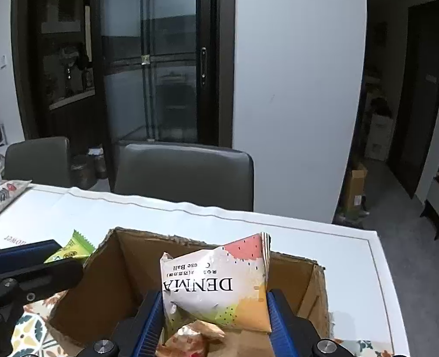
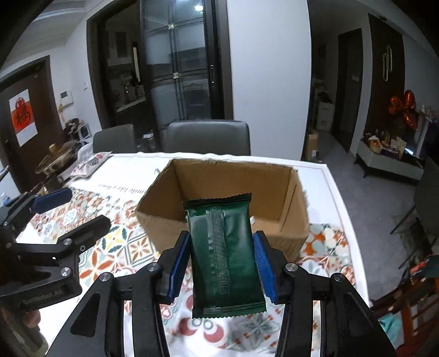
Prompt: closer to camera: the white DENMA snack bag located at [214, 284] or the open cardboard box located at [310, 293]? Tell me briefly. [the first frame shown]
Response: The white DENMA snack bag is the nearer one.

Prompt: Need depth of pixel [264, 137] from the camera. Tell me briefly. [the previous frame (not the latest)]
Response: About 1.31 m.

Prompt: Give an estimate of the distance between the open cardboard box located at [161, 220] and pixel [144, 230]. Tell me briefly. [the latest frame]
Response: I'd say 0.06 m.

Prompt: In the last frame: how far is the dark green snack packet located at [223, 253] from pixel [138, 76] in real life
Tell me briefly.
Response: My estimate is 3.75 m.

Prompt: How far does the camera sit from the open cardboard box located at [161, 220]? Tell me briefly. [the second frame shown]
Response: It's 0.20 m away.

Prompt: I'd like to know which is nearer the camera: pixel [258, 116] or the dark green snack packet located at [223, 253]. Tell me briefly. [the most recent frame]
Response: Going with the dark green snack packet located at [223, 253].

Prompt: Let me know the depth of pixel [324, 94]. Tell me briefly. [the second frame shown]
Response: It's roughly 2.58 m from the lens.

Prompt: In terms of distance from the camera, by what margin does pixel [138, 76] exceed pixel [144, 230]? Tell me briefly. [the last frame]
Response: Something like 2.31 m.

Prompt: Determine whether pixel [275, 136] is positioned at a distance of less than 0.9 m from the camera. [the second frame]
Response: no

